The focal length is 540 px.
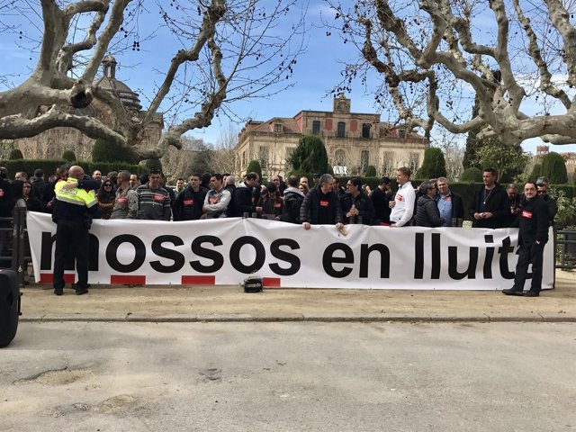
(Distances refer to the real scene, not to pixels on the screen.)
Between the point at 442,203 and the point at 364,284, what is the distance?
227 centimetres

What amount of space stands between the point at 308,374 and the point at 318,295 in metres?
3.60

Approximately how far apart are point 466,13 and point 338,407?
11.5 meters

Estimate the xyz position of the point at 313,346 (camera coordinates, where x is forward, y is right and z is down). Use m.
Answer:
(5.92, 0.28, 1.44)

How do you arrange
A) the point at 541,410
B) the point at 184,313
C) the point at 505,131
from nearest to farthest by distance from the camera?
the point at 541,410
the point at 184,313
the point at 505,131

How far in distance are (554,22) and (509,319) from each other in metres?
7.16

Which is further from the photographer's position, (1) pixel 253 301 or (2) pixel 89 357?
(1) pixel 253 301

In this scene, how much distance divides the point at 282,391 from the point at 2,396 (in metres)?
2.25

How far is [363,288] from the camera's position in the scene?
29.9 ft

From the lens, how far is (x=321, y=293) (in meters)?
8.69

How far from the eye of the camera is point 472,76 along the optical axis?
432 inches

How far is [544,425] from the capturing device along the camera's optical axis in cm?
394

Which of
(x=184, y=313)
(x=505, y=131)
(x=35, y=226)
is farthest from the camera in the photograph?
(x=505, y=131)

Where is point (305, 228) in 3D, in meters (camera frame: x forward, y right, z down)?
(8.98, 0.29, 0.20)

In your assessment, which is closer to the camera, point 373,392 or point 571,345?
point 373,392

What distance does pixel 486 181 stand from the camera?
952cm

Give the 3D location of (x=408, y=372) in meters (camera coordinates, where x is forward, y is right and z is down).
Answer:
(5.09, 1.14, 1.48)

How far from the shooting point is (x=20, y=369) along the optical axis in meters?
4.96

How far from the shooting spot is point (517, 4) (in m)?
13.4

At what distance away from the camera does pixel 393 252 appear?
9.16 metres

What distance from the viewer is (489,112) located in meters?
11.2

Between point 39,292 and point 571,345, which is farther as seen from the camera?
point 39,292

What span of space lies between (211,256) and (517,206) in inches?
217
